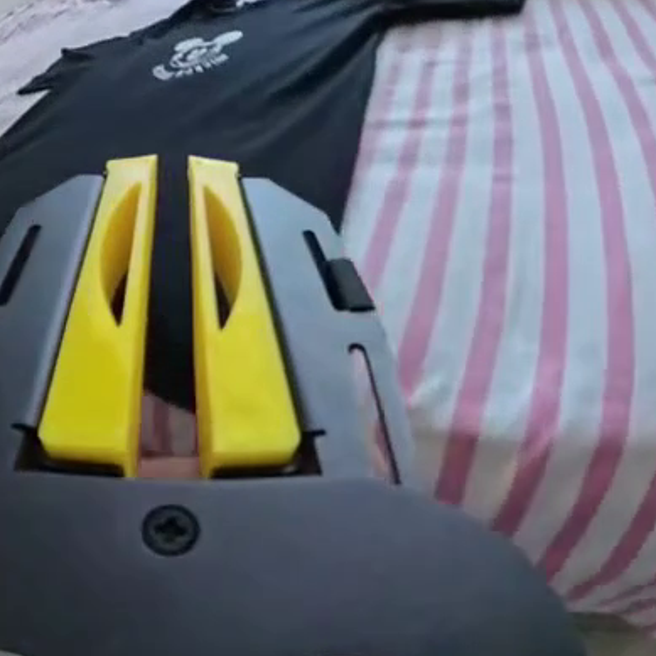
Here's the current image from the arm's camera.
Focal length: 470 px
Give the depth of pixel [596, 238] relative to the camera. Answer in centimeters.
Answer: ~26 cm
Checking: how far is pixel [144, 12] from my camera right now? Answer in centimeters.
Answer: ~85 cm
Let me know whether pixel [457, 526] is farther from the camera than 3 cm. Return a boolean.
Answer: True
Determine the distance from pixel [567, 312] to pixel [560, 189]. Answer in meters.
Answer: ~0.09 m
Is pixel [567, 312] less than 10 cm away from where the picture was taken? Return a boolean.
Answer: False
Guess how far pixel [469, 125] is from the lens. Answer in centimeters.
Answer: ~34 cm
